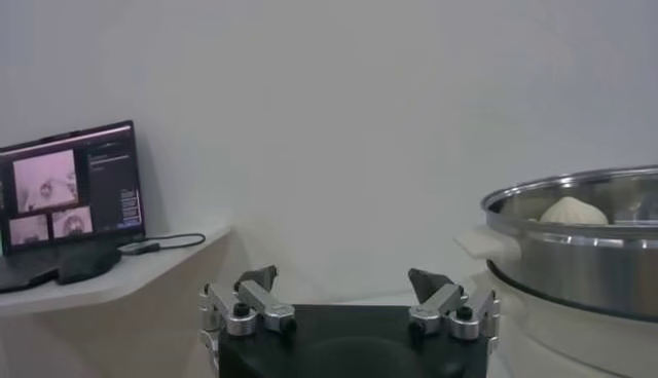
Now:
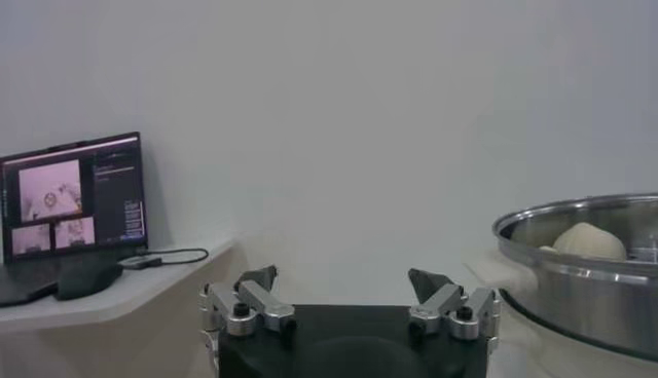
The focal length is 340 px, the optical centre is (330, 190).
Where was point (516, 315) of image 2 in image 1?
[502, 285]
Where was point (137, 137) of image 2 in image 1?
[130, 125]
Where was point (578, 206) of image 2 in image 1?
[562, 182]
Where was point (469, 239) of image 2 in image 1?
[461, 219]
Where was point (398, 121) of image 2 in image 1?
[389, 104]
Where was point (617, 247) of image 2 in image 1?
[599, 218]
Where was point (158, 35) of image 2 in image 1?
[148, 22]
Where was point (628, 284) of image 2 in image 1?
[606, 247]
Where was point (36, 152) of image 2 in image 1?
[29, 143]
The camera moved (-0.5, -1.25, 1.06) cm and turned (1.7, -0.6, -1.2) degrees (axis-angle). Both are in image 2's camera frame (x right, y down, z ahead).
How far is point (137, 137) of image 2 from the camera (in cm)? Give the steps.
Match in image 1: (130, 125)
Lens distortion: small
With the camera's turn undone = (130, 125) rotated by (-1.7, 0.6, 1.2) degrees = (137, 132)
Disparity in y = 132 - 137 = -5 px, too small to triangulate
Depth: about 72.5 cm
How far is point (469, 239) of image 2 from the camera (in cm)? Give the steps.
Match in image 1: (461, 219)
Lens distortion: small
With the camera's turn undone = (461, 219) rotated by (-1.7, 0.6, 1.2) degrees = (465, 232)
Disparity in y = 232 - 239 = -7 px, too small to triangulate
Depth: about 65.7 cm
